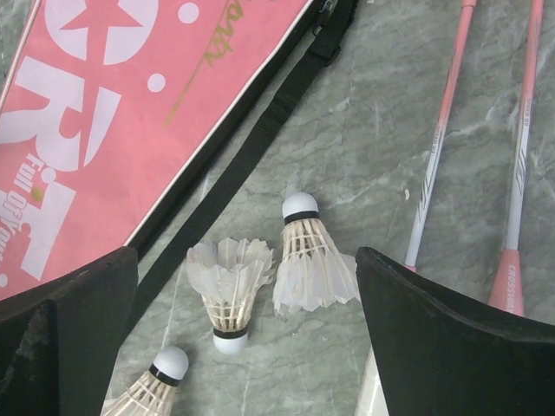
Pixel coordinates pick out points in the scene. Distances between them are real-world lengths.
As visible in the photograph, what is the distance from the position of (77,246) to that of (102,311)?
22.1 cm

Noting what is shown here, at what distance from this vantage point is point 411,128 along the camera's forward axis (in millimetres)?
289

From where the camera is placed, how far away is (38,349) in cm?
8.1

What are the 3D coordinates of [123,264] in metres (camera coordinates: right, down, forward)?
(-0.054, 0.020, 0.130)

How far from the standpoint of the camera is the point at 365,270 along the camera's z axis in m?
0.14

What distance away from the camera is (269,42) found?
28.9 centimetres

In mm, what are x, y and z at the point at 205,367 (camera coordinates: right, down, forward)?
(-59, 129, 303)

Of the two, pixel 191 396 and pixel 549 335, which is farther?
pixel 191 396

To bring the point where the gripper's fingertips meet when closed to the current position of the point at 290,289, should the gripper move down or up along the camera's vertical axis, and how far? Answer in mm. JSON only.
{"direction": "down", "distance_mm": 35}

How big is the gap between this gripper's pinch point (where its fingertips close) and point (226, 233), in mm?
158

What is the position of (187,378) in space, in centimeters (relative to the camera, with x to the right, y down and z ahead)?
(-7.4, 14.0, 30.5)

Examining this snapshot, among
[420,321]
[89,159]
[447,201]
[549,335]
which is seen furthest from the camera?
[89,159]

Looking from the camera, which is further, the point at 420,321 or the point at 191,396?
the point at 191,396

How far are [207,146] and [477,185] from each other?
0.670 feet

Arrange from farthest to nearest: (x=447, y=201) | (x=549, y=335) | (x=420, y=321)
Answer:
(x=447, y=201)
(x=420, y=321)
(x=549, y=335)

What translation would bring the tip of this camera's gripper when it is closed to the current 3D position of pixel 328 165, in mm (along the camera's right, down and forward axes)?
(53, -51, 147)

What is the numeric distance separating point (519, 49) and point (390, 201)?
0.14m

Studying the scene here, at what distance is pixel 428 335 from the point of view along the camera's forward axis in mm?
86

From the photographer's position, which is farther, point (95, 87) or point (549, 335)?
point (95, 87)

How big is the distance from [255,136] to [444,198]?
15.1 cm

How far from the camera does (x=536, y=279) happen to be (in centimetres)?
27.5

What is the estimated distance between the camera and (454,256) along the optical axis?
282 millimetres

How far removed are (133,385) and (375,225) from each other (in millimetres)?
220

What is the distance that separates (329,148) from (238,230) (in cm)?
9.7

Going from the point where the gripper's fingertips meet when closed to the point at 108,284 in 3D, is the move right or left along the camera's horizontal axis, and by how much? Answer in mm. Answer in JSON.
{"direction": "left", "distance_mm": 41}

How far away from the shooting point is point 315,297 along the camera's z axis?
0.23m

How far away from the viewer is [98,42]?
0.31 m
